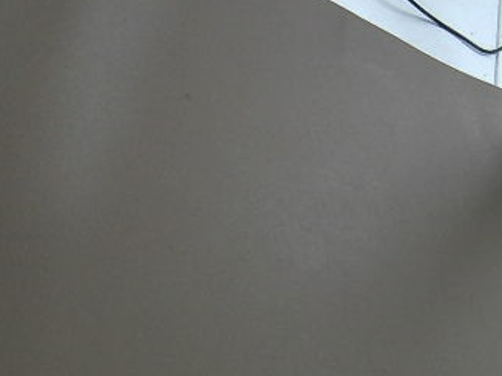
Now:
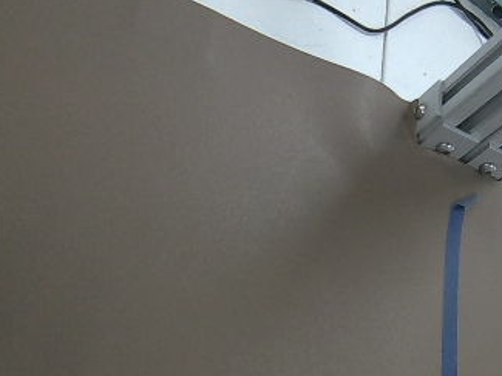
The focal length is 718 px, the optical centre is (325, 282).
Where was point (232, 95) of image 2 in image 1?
[413, 105]
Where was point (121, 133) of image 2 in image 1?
[340, 133]
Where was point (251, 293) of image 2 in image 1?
[433, 261]
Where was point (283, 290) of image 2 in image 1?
[455, 260]
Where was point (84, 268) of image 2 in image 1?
[322, 233]
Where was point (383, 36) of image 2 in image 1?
[495, 56]
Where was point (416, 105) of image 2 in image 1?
out of view
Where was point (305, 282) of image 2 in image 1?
[470, 255]
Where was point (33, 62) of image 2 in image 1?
[278, 76]
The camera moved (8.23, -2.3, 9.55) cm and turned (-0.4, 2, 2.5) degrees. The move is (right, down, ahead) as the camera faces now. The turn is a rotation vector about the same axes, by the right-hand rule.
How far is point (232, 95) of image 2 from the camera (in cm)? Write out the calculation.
Match in image 1: (413, 105)
Lens distortion: small
Without the rotation = (413, 105) rotated by (0.4, -2, -2.5) degrees = (380, 97)
Shift in x = 380 − 232 = 148 px
Pixels from centre = 380 − 325 = 55 px
Depth = (focal length × move right − pixels from centre × move ahead) ÷ shift = (718 × 8.23 − 55 × 9.55) ÷ 148 = (5909.14 − 525.25) ÷ 148 = 5383.89 ÷ 148 = 36.4 cm
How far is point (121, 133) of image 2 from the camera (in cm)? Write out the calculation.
Match in image 1: (340, 133)
Lens distortion: small
Without the rotation = (340, 133) rotated by (0.4, -2, -2.5) degrees = (308, 128)
Shift in x = 308 − 121 = 187 px
Pixels from centre = 308 − 325 = -17 px
Depth = (focal length × move right − pixels from centre × move ahead) ÷ shift = (718 × 8.23 − (-17) × 9.55) ÷ 187 = (5909.14 − (-162.35)) ÷ 187 = 6071.49 ÷ 187 = 32.5 cm
